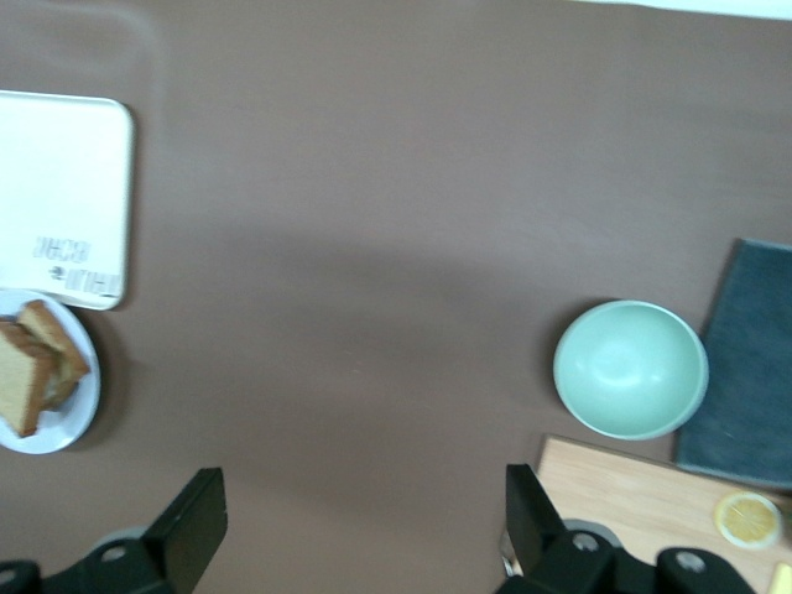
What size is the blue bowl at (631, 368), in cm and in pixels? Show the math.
Real span ≈ 13.4 cm
Opposite edges: (631, 301), (631, 438)
Span in the image = 438 − 301 = 137 px
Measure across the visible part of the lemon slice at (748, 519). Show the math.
Real span ≈ 5.8 cm
Opposite edges: (736, 544), (761, 495)
Span in the image = √((761 − 736)² + (544 − 495)²) = 55 px
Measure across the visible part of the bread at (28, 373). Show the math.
Real span ≈ 12.0 cm
Opposite edges: (28, 335), (28, 434)
Span in the image = 434 − 335 = 99 px
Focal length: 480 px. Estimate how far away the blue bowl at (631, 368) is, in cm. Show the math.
Distance from the camera = focal length × real span / span in the image = 480 × 13.4 / 137 = 46.9 cm
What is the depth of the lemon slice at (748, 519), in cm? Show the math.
Distance from the camera = focal length × real span / span in the image = 480 × 5.8 / 55 = 50.6 cm
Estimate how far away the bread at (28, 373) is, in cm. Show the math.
Distance from the camera = focal length × real span / span in the image = 480 × 12.0 / 99 = 58.2 cm
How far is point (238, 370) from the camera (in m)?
0.60
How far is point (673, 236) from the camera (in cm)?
48.1
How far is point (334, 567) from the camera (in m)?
0.59
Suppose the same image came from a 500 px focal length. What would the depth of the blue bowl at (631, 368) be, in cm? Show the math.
Distance from the camera = focal length × real span / span in the image = 500 × 13.4 / 137 = 48.9 cm
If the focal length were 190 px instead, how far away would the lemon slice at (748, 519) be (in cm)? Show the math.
Distance from the camera = focal length × real span / span in the image = 190 × 5.8 / 55 = 20.0 cm
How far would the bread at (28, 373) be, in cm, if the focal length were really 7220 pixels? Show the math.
Distance from the camera = focal length × real span / span in the image = 7220 × 12.0 / 99 = 875.2 cm
